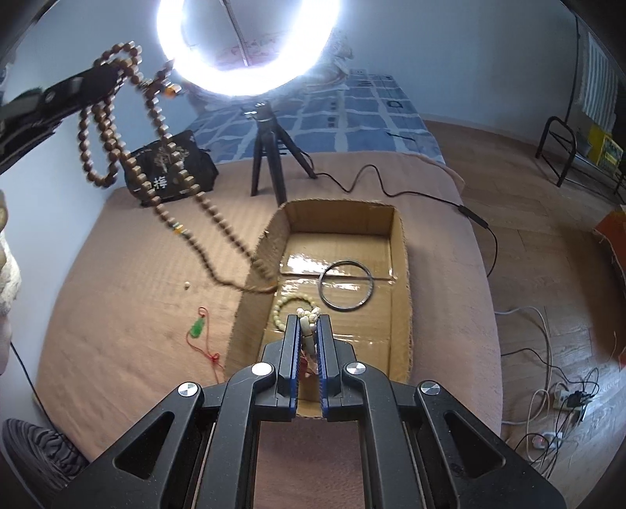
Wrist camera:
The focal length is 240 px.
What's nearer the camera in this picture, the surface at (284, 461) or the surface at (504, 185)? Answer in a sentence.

For the surface at (284, 461) versus the surface at (504, 185), closer to the camera is the surface at (284, 461).

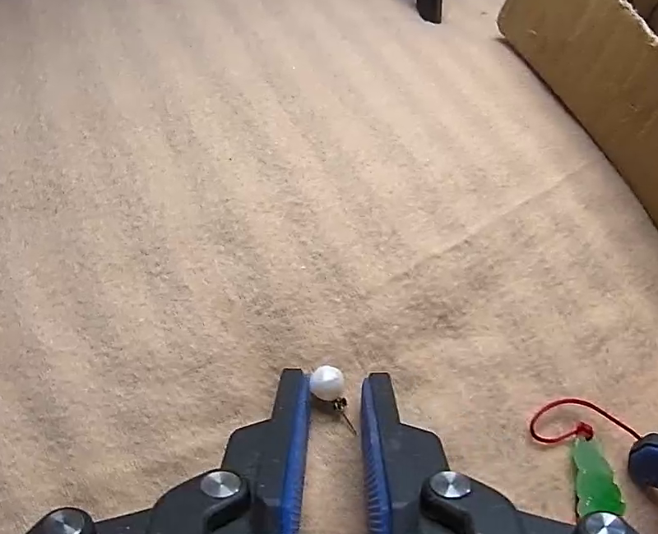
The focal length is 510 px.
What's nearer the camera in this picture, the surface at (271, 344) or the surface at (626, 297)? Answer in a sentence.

For the surface at (271, 344) versus the surface at (626, 297), closer to the camera is the surface at (271, 344).

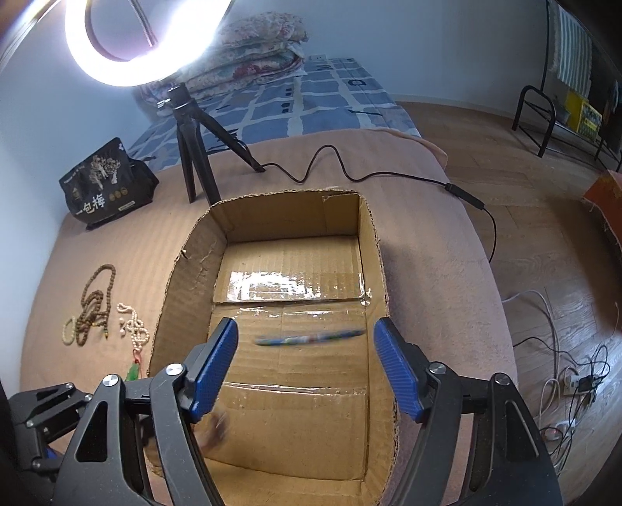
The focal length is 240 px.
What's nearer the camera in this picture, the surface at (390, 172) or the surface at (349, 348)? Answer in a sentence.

For the surface at (390, 172) versus the surface at (349, 348), closer to the camera is the surface at (349, 348).

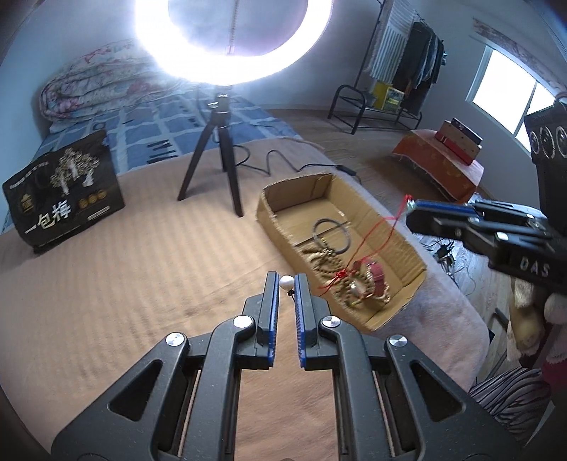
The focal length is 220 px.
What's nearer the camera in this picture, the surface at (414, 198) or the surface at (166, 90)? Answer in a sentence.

For the surface at (414, 198) versus the surface at (166, 90), closer to the camera is the surface at (166, 90).

